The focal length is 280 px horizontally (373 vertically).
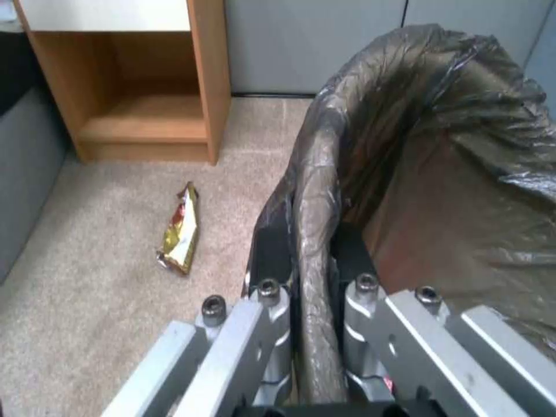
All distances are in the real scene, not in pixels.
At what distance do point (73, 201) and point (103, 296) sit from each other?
0.269m

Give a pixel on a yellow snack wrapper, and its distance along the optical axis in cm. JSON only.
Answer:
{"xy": [181, 233], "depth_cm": 65.1}

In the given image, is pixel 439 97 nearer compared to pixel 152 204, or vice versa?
pixel 439 97

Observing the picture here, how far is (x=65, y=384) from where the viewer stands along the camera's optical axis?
1.563 feet

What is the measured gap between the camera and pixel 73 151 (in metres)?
0.832

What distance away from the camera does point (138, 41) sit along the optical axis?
94.2 centimetres

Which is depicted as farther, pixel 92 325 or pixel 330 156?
pixel 92 325

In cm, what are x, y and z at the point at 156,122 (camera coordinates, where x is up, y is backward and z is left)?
(20.0, -84.9, 35.8)

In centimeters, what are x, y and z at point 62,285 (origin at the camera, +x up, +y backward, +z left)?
(-11.6, -58.4, 44.3)

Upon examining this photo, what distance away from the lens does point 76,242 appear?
0.648 meters

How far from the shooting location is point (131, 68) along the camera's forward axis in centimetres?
98.6

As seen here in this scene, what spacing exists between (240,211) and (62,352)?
41.0cm

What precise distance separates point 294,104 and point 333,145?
96.4 centimetres

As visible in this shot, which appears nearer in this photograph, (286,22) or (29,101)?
(29,101)

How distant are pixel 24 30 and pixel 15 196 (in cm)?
28.0

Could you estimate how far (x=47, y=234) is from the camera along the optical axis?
2.156 feet

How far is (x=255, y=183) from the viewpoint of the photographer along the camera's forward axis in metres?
0.786

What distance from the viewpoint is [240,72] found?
40.51 inches
